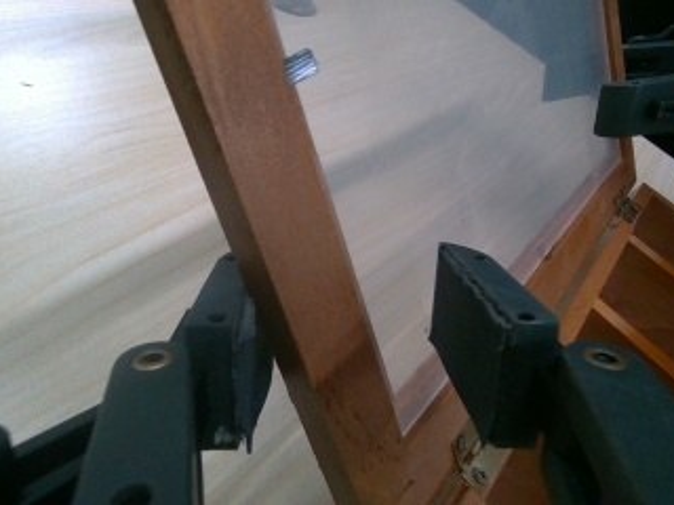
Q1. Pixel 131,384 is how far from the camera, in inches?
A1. 2.3 in

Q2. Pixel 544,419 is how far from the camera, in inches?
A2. 2.9 in

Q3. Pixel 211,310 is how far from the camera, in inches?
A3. 2.9 in

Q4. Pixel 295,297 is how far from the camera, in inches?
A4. 3.0 in

